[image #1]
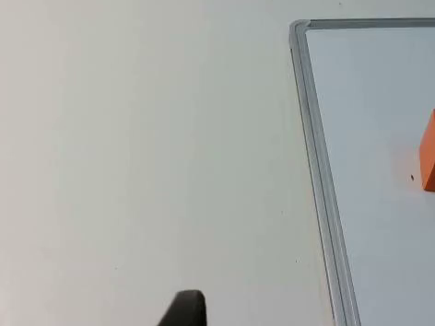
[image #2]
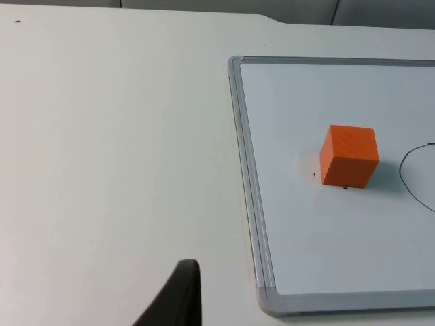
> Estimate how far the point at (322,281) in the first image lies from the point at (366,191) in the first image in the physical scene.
96 millimeters
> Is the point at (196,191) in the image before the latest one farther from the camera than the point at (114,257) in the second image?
Yes
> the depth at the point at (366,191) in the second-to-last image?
475 millimeters
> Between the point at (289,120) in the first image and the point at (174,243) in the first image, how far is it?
174 millimeters
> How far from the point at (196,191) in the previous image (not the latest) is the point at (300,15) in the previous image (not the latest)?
285 millimeters
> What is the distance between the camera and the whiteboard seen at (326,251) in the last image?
428 millimeters
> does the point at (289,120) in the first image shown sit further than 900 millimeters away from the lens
No
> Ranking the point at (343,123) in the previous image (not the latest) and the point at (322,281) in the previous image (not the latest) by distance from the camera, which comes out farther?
The point at (343,123) in the previous image (not the latest)
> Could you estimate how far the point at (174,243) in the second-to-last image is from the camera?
449 millimeters
